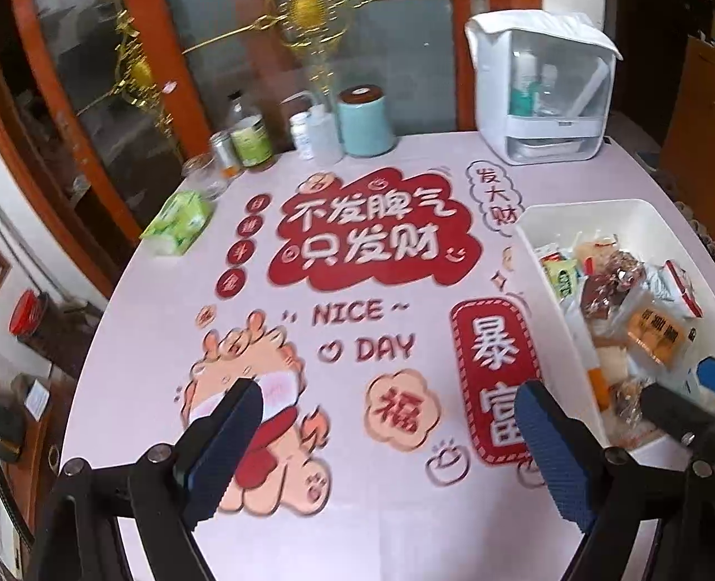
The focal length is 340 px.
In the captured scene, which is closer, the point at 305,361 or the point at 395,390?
the point at 395,390

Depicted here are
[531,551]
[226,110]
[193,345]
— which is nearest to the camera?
[531,551]

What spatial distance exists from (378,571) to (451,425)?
174mm

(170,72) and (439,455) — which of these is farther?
(170,72)

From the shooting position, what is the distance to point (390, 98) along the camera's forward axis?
2.285 ft

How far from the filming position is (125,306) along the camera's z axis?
54.3 cm

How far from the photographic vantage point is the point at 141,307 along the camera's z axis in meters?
0.532

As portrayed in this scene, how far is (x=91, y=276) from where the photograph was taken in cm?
112.6

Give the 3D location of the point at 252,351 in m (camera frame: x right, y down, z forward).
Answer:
(-0.139, 0.079, 0.433)

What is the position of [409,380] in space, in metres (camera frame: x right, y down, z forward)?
(0.057, 0.101, 0.371)

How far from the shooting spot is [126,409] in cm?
40.6

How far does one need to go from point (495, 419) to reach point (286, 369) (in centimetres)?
25.1

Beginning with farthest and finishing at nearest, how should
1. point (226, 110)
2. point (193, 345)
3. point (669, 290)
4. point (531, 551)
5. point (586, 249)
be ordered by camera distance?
point (226, 110) > point (193, 345) > point (586, 249) > point (669, 290) > point (531, 551)

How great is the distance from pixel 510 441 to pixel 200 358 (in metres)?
0.406

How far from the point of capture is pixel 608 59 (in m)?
0.392

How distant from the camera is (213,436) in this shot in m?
0.082

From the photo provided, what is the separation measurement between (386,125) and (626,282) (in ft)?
1.738

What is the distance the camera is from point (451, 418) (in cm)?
33.4

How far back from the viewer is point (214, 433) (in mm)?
83

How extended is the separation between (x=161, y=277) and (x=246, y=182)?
0.928 feet

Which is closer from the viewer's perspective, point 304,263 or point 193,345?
point 193,345

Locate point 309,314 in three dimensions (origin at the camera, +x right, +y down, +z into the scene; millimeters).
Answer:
(-64, 32, 454)

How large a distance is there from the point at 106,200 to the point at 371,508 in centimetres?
117.8
